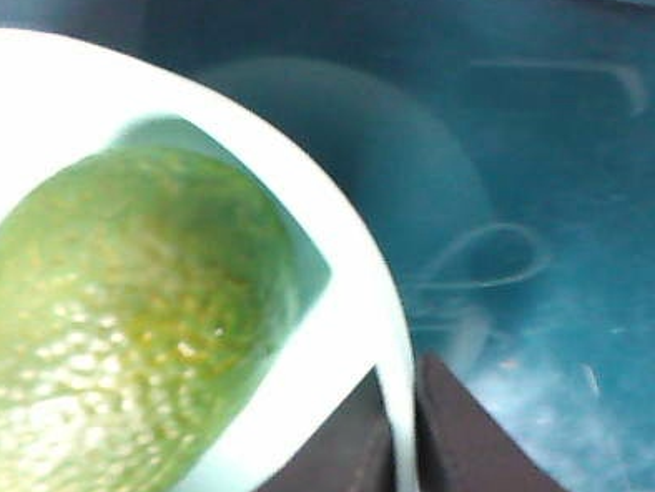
Say the depth of the surface at (331, 454). Answer in millimeters. Format: JSON
Answer: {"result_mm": 91}
What is the depth value of the surface at (251, 487)? Answer in millimeters. Format: JSON
Answer: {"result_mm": 158}
How much farther into the scene does the surface at (487, 361) lie than the surface at (117, 321)? Answer in millimeters. Format: JSON
Answer: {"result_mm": 34}
How far would I have to move to get from the surface at (30, 260) to the surface at (60, 90) in a straight line? Answer in millimeters. Format: JSON
Answer: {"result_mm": 29}
How far from the camera would you say the surface at (30, 260) is? Answer in millimeters. Format: JSON
Answer: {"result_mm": 123}
Please report the distance between the lens and the surface at (60, 90). Answer in millimeters. Format: JSON
Answer: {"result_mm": 129}
Between the surface at (117, 321) and the surface at (331, 454), how far is it? Answer in millimeters. Format: JSON
Answer: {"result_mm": 45}
